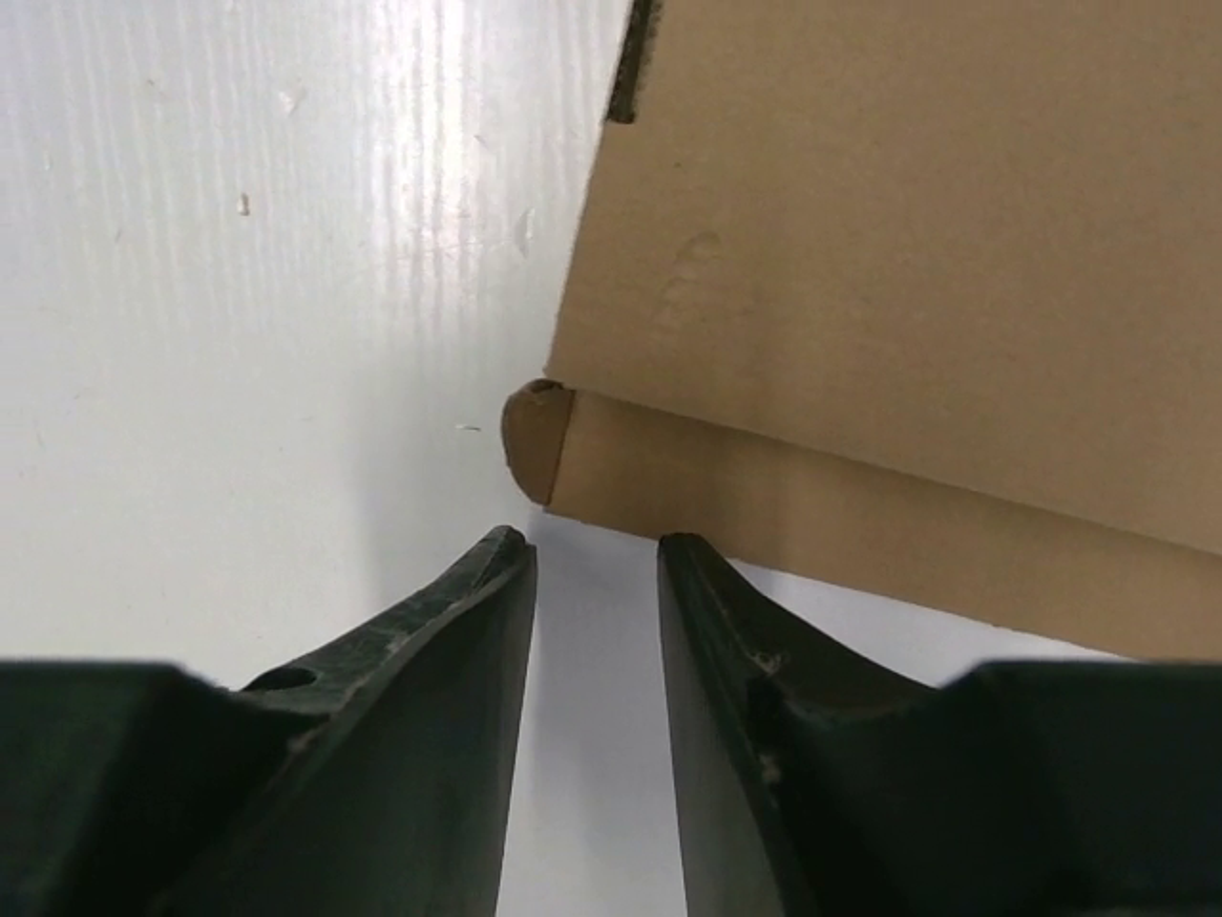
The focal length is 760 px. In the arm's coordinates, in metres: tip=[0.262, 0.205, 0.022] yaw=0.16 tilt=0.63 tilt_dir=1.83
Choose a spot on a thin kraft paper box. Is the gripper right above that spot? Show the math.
Thin kraft paper box: at (888, 342)
Going straight down, the gripper lands at: (599, 529)
Error right in the image ≈ 0.046 m
Error up in the image ≈ 0.043 m
Image right, in the arm's axes = (cos(yaw), sin(yaw)) = (cos(0.16), sin(0.16)) = (0.987, 0.159)
Image up, in the arm's axes = (-sin(yaw), cos(yaw)) = (-0.159, 0.987)
Move = error right × image right + error up × image up = 0.046 × (0.987, 0.159) + 0.043 × (-0.159, 0.987) = (0.039, 0.050) m
Goal = tip + move = (0.262, 0.205) + (0.039, 0.050) = (0.301, 0.255) m
Distance to move = √(0.039² + 0.050²) = 0.063 m
Lined up (within 0.02 m)? 0.063 ≥ 0.02, so no
